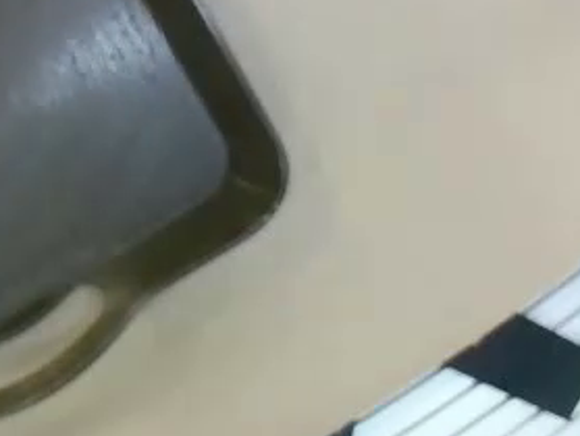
camera range to the spot at (391, 13): 0.370 m
camera range to the spot at (551, 320): 0.606 m
camera range to the spot at (396, 260): 0.398 m
camera range to the spot at (491, 19): 0.391 m
camera range to the spot at (119, 407): 0.358 m
camera range to the spot at (310, 256): 0.379 m
measured depth of the spot at (98, 258): 0.335 m
